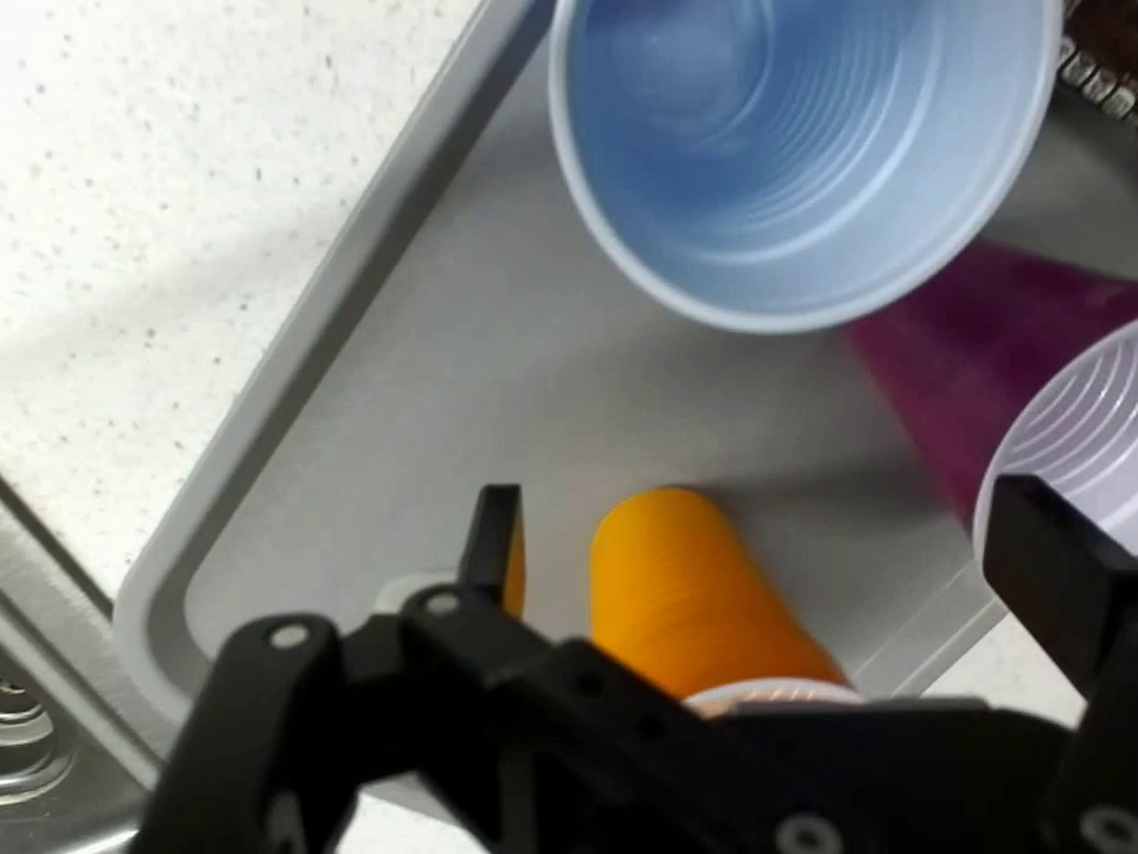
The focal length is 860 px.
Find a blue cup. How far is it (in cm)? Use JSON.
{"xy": [793, 134], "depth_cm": 24.7}
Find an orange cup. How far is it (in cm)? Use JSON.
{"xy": [694, 620], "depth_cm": 24.6}
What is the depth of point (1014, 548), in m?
0.15
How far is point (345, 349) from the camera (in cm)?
29.0
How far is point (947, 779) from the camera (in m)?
0.09
